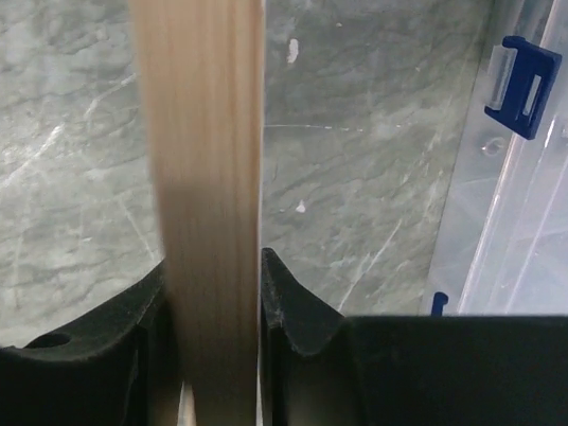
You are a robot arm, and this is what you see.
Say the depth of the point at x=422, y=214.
Close to 221 mm.
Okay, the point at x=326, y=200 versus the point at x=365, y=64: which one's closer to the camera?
The nearer one is the point at x=365, y=64.
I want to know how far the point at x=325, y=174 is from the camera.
It's roughly 192 mm from the lens.
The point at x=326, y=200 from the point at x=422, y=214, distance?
Around 51 mm.
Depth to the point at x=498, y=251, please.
Somewhere near 187 mm.
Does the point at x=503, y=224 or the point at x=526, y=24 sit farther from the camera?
Probably the point at x=503, y=224.
